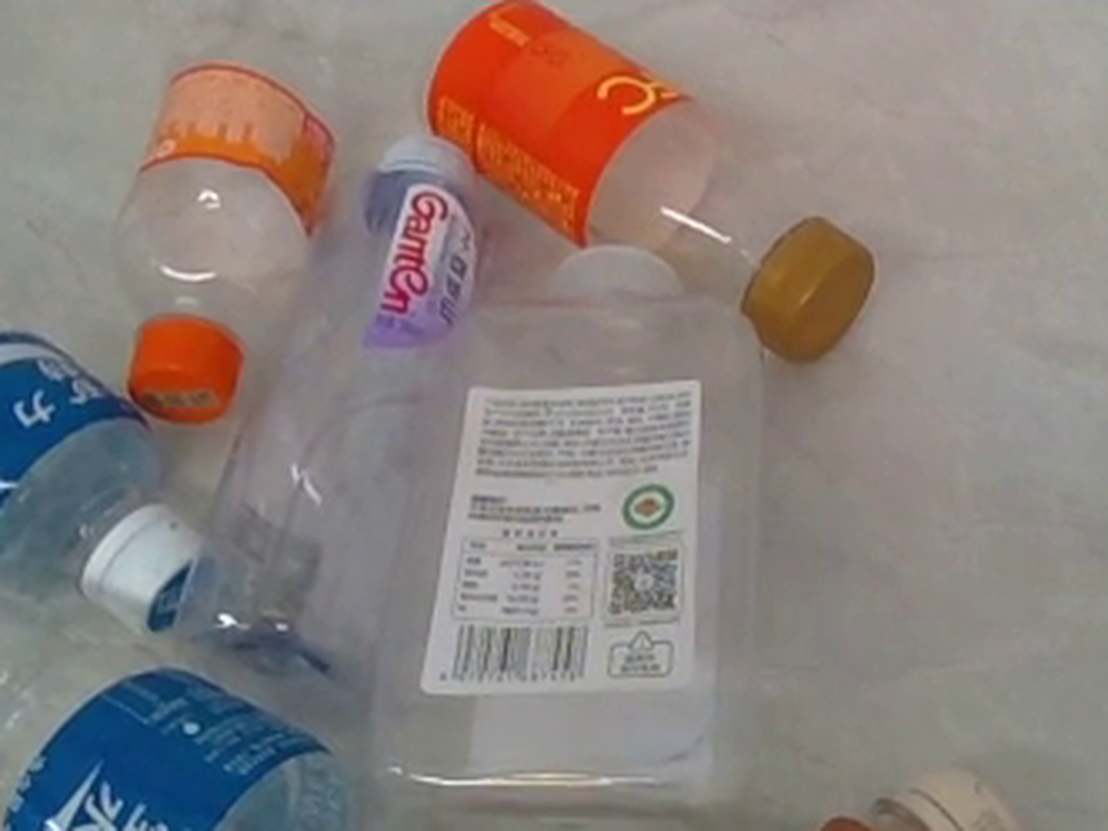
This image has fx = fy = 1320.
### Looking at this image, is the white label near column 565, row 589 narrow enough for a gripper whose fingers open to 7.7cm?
Yes

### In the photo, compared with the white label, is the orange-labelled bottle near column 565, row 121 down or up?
Up

